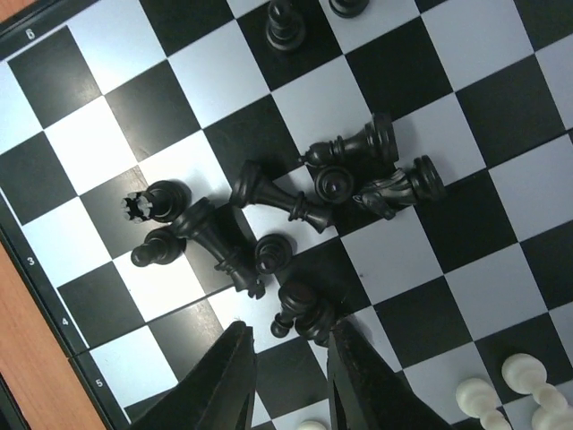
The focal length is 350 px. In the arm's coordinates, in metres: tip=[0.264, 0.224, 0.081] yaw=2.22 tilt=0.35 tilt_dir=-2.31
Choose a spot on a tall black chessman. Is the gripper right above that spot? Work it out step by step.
Tall black chessman: pixel (195, 224)
Going straight down, the gripper lands at: (298, 291)
Offset right in the image ≈ -0.039 m
Offset up in the image ≈ 0.027 m
Image right, in the arm's axes = (cos(yaw), sin(yaw)) = (cos(2.22), sin(2.22)) = (-0.605, 0.797)
Image up, in the arm's axes = (-sin(yaw), cos(yaw)) = (-0.797, -0.605)
Move = offset right × image right + offset up × image up = -0.039 × (-0.605, 0.797) + 0.027 × (-0.797, -0.605) = (0.002, -0.047) m
Goal = tip + move = (0.264, 0.224) + (0.002, -0.047) = (0.266, 0.177) m
Distance to move = √(0.002² + (-0.047)²) = 0.047 m
Lined up (within 0.02 m)? 0.047 ≥ 0.02, so no
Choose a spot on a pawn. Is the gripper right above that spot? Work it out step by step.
Pawn: pixel (476, 396)
Going straight down, the gripper lands at: (298, 291)
Offset right in the image ≈ 0.072 m
Offset up in the image ≈ -0.044 m
Image right, in the arm's axes = (cos(yaw), sin(yaw)) = (cos(2.22), sin(2.22)) = (-0.605, 0.797)
Image up, in the arm's axes = (-sin(yaw), cos(yaw)) = (-0.797, -0.605)
Move = offset right × image right + offset up × image up = 0.072 × (-0.605, 0.797) + (-0.044) × (-0.797, -0.605) = (-0.008, 0.084) m
Goal = tip + move = (0.264, 0.224) + (-0.008, 0.084) = (0.256, 0.308) m
Distance to move = √((-0.008)² + 0.084²) = 0.084 m
Lined up (within 0.02 m)? 0.084 ≥ 0.02, so no
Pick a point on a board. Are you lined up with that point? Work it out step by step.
Board: pixel (128, 94)
Going straight down, the gripper lands at: (298, 291)
Offset right in the image ≈ -0.071 m
Offset up in the image ≈ 0.078 m
Image right, in the arm's axes = (cos(yaw), sin(yaw)) = (cos(2.22), sin(2.22)) = (-0.605, 0.797)
Image up, in the arm's axes = (-sin(yaw), cos(yaw)) = (-0.797, -0.605)
Move = offset right × image right + offset up × image up = -0.071 × (-0.605, 0.797) + 0.078 × (-0.797, -0.605) = (-0.019, -0.104) m
Goal = tip + move = (0.264, 0.224) + (-0.019, -0.104) = (0.245, 0.120) m
Distance to move = √((-0.019)² + (-0.104)²) = 0.106 m
Lined up (within 0.02 m)? 0.106 ≥ 0.02, so no
